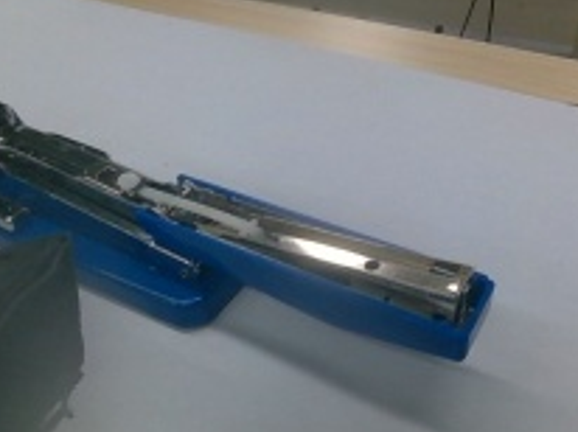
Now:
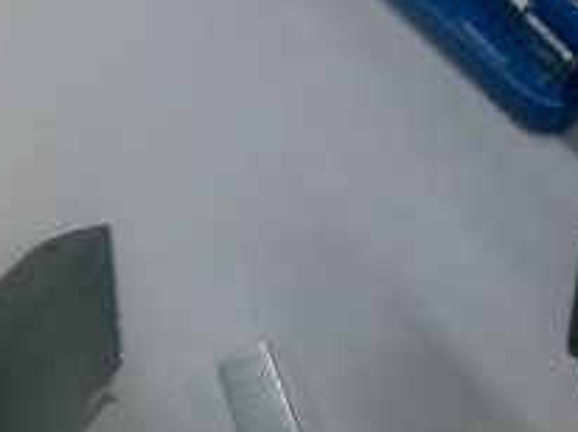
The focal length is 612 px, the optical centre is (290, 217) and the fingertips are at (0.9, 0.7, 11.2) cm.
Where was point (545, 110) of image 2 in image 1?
[191, 308]
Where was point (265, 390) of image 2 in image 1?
out of view
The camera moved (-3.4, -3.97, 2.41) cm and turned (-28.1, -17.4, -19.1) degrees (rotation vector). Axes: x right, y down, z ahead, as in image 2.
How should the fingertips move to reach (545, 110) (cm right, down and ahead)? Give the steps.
In image 1: (191, 308)
Lens distortion: small
Corrected for the turn = (191, 308) rotated by (28.1, 17.4, 19.1) degrees = (406, -5)
Disparity in x = 406 - 545 = -139 px
Pixels from centre = 406 - 290 = 116 px
Depth = (focal length · move right - pixels from centre · move ahead) / disparity = (612 · (-3.4) - 116 · 2.41) / (-139) = (-2080.8 - 279.56) / (-139) = -2360.36 / (-139) = 17.0 cm
Right of the camera = (x - centre x) · depth / focal length = (545 - 290) · 17.0 / 612 = 7.1 cm
Down from the camera = (y - centre y) · depth / focal length = (110 - 217) · 17.0 / 612 = -3.0 cm
From the fingertips = (right, down, depth) - fingertips = (7.1, -3.0, 17.0) - (0.9, 0.7, 11.2) = (6.2, -3.7, 5.8) cm
Would closing now pinch that exact spot? no
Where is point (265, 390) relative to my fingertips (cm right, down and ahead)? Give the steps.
In image 1: out of view, so can't triangulate
Depth by eye ≈ 14.2 cm
Right of the camera = (x - centre x) · depth / focal length = (265 - 290) · 14.2 / 612 = -0.6 cm
Down from the camera = (y - centre y) · depth / focal length = (390 - 217) · 14.2 / 612 = 4.0 cm
From the fingertips = (right, down, depth) - fingertips = (-0.6, 4.0, 14.2) - (0.9, 0.7, 11.2) = (-1.5, 3.3, 3.0) cm
Would closing now pinch that exact spot? no
